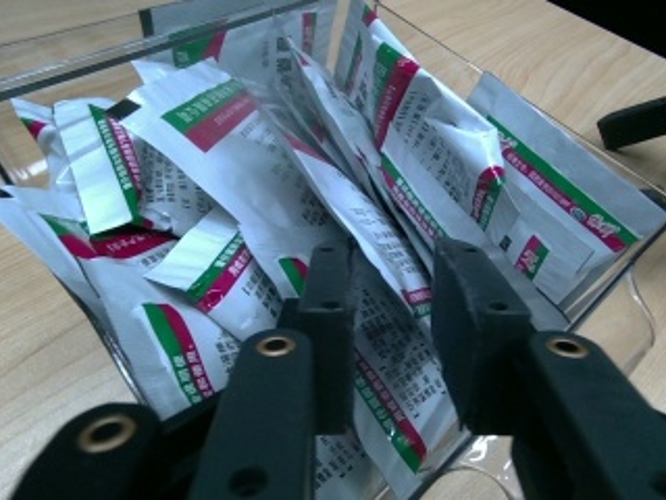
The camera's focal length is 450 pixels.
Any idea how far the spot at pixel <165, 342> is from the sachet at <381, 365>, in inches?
The distance is about 2.0 in.
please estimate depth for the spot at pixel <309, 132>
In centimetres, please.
It's roughly 15.9 cm from the lens.
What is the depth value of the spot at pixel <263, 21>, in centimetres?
17.4 cm or so.
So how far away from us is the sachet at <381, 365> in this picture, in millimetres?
Around 110 mm.
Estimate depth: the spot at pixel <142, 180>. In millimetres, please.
Somewhere near 127 mm.
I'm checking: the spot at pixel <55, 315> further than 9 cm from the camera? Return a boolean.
true
